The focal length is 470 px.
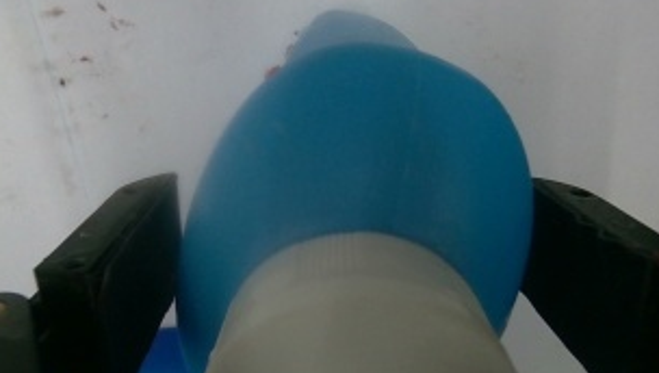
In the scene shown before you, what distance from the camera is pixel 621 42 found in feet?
0.750

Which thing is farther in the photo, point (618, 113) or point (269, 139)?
point (618, 113)

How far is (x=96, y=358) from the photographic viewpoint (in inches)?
2.68

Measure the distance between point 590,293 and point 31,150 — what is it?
0.244 meters

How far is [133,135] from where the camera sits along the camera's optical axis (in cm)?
22.7

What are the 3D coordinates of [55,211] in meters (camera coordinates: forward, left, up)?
(0.238, 0.144, -0.013)

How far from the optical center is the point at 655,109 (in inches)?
9.50

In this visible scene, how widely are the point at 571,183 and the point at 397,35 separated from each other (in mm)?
121

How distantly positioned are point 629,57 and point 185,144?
0.220 metres

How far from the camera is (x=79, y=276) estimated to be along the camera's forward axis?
6.4 cm

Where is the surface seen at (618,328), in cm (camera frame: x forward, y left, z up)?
(7.7, -4.5, -2.2)

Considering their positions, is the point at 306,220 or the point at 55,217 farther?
the point at 55,217

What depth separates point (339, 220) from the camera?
71 millimetres

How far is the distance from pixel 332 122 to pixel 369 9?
0.528 ft

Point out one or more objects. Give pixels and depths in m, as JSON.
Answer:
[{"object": "blue bottle", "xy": [363, 161], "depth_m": 0.072}]

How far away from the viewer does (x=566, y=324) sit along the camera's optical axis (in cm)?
8.9

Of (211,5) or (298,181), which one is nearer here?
(298,181)

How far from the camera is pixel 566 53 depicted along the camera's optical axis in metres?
0.229
